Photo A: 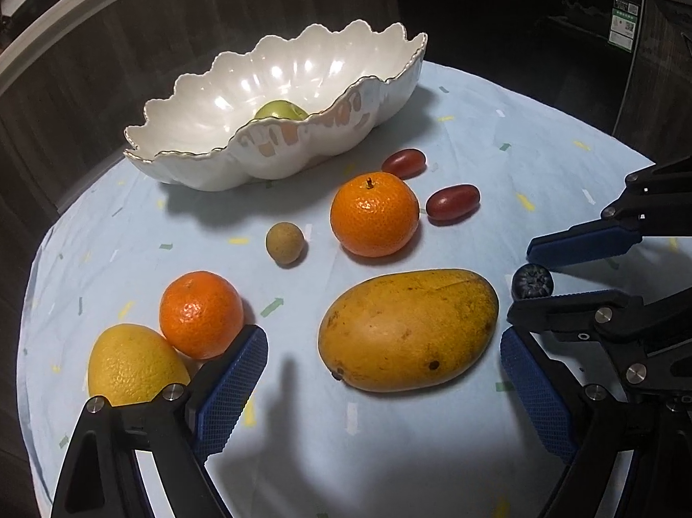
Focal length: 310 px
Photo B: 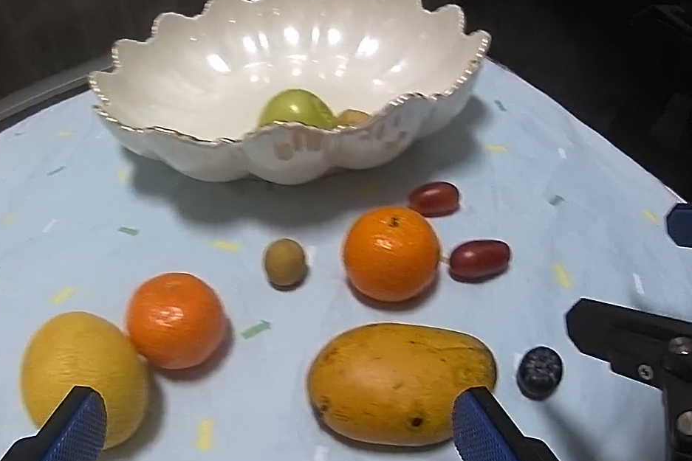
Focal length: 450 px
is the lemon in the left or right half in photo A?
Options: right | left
left
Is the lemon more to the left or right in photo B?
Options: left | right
left
